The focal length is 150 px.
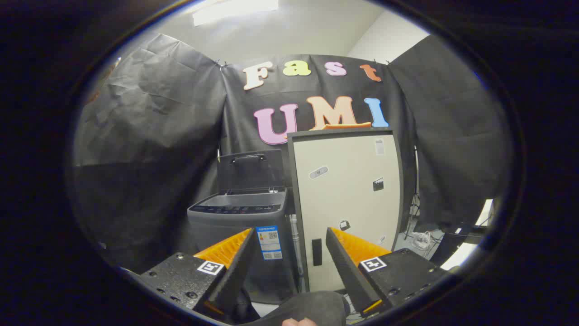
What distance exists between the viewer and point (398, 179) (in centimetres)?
39.3

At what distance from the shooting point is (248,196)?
2.122 ft

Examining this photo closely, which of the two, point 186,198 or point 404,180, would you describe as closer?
point 186,198

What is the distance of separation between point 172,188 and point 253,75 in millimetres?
1033

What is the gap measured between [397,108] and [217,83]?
55.18 inches

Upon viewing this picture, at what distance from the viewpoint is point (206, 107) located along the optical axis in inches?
27.42

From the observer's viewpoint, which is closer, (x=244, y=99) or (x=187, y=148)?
(x=187, y=148)

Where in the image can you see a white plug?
(422, 239)

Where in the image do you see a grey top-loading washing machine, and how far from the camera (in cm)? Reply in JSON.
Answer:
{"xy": [226, 226], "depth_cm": 37.7}

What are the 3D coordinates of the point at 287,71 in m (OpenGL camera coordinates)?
(-0.041, 0.859, -0.910)

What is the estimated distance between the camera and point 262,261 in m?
0.381

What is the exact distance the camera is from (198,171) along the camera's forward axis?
0.681 meters

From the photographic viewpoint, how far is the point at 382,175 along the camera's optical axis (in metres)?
0.392

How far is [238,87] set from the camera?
895 millimetres

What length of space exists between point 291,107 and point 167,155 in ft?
2.594

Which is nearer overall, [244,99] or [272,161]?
[272,161]

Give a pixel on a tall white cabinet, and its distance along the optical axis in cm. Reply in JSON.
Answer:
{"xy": [346, 190], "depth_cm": 39.3}

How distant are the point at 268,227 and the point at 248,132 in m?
0.751

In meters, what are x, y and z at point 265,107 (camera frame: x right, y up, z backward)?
(-0.186, 0.473, -0.915)

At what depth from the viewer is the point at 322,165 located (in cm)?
39.3
